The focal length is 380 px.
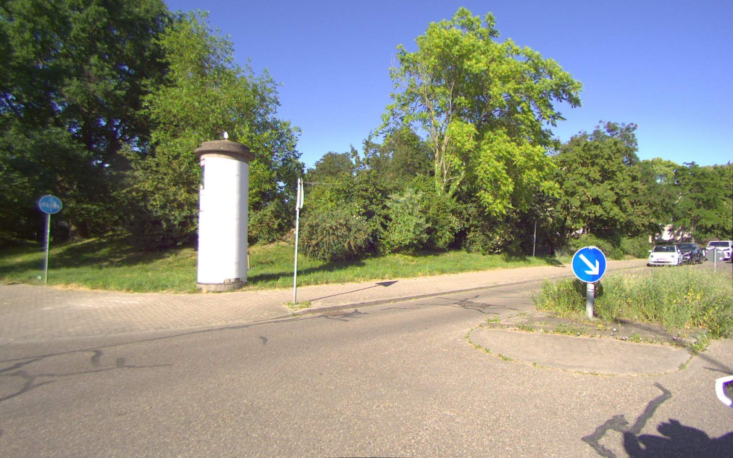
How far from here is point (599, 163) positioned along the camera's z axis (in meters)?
29.3

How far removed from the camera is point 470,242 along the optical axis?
927 inches

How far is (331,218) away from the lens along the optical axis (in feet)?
57.7

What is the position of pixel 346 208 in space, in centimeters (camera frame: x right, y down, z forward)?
(-114, -109, 1859)

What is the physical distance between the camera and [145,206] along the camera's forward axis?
19.3 metres

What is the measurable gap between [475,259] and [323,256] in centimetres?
854

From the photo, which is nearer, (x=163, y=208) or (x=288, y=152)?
(x=163, y=208)

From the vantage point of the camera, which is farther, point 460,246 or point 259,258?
point 460,246

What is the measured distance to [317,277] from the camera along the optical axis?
40.3 ft

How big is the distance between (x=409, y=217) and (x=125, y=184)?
14.5m

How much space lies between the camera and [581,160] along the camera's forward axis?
31.5m

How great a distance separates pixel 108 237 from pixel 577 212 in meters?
33.5

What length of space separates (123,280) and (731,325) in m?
13.9

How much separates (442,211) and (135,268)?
15.1m

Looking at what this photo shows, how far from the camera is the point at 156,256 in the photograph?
18.7 meters

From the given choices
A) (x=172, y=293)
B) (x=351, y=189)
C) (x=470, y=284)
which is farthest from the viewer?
(x=351, y=189)

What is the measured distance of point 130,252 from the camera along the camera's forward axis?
19.7 m

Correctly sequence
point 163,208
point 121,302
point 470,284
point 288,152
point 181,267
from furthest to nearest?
1. point 288,152
2. point 163,208
3. point 181,267
4. point 470,284
5. point 121,302

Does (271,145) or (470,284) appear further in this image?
(271,145)

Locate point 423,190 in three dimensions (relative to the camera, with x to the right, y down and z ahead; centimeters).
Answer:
(322, -234, 2221)

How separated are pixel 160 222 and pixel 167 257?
7.48 ft

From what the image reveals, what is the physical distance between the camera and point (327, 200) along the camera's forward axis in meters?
20.3

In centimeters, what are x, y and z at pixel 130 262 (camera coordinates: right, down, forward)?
(-1124, 138, 1770)
